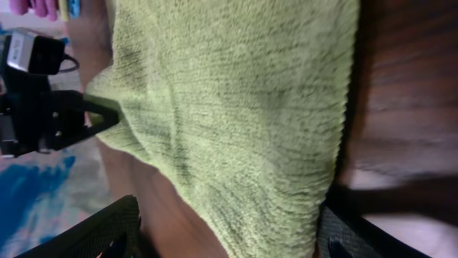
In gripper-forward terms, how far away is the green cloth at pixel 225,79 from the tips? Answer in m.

0.049 metres

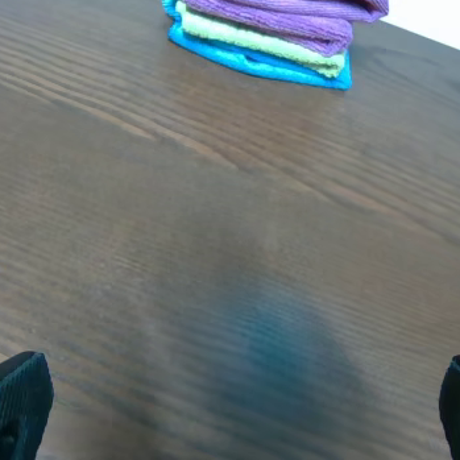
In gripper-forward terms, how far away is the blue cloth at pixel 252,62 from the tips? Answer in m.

0.332 metres

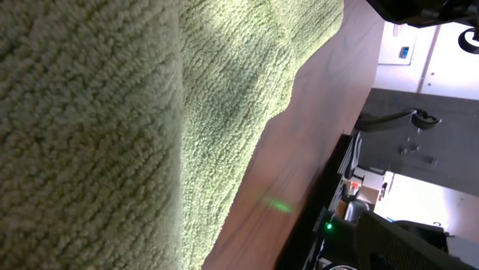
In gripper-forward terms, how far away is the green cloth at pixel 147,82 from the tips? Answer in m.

0.009 metres

